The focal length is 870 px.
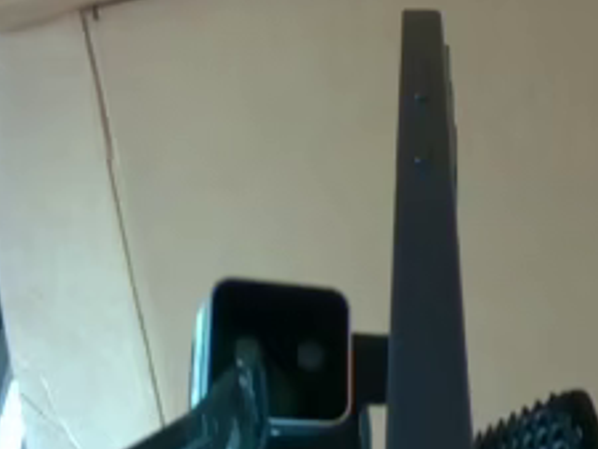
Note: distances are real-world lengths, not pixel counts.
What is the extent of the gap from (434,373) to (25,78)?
0.966 m

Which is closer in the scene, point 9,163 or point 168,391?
point 168,391

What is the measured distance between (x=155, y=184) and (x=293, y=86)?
176 millimetres

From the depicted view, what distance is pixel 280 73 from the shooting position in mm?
942

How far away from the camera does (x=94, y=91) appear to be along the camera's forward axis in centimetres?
97.4

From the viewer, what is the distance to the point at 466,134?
91.4 centimetres

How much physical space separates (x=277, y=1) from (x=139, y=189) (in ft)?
0.808

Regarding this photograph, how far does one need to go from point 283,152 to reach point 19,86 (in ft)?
0.948

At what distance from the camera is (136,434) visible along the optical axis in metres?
0.910

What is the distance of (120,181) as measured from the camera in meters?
0.953

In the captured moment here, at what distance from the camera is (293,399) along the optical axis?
24.8cm

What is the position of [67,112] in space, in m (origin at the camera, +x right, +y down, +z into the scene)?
(-0.234, -0.115, 0.975)

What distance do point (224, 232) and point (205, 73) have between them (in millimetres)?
170

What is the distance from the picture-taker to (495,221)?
899 millimetres

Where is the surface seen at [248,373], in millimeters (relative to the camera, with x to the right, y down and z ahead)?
(-8, 26, 152)

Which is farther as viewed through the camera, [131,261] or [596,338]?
[131,261]

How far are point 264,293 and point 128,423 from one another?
0.705 metres

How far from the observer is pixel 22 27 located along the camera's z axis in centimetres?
100.1

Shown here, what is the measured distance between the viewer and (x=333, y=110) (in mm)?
927

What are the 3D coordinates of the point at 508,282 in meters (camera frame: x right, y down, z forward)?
(0.222, 0.061, 0.890)
